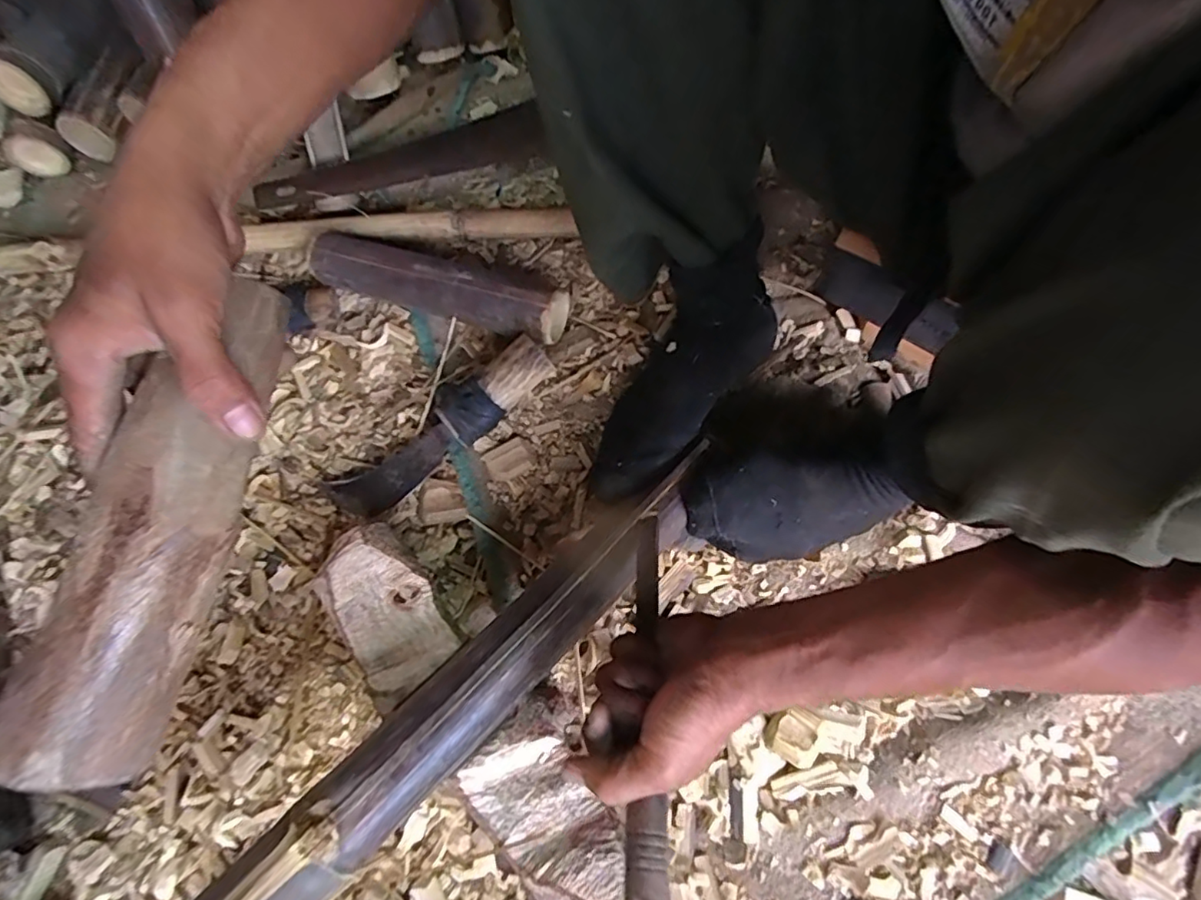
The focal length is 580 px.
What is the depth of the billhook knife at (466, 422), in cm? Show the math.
Edges: (340, 508), (546, 348)
Actual size parallel to the image plane ~ 24.1 cm
Apparent size = sqrt((546 - 340)**2 + (508 - 348)**2) = 261 px
Depth = focal length * actual size / apparent size = 580 * 24.1 / 261 = 53.6 cm
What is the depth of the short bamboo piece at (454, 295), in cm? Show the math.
Edges: (310, 250), (569, 313)
Actual size parallel to the image plane ~ 26.7 cm
Apparent size = sqrt((569 - 310)**2 + (313 - 250)**2) = 267 px
Depth = focal length * actual size / apparent size = 580 * 26.7 / 267 = 58.0 cm
